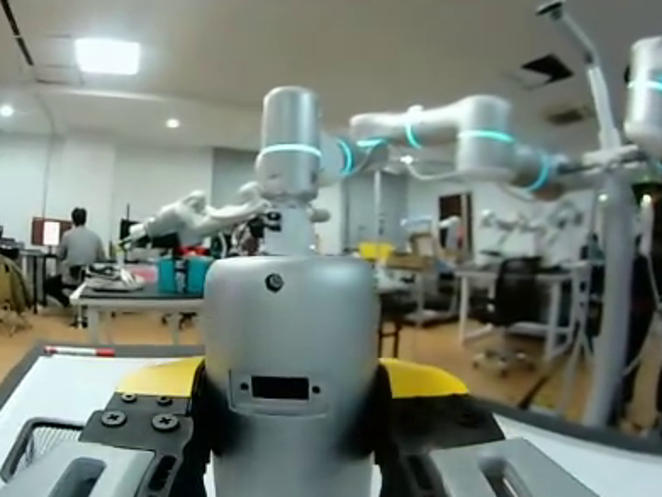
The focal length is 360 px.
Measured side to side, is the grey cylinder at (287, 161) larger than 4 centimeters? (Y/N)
Y.
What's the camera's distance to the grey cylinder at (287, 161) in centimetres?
56.0
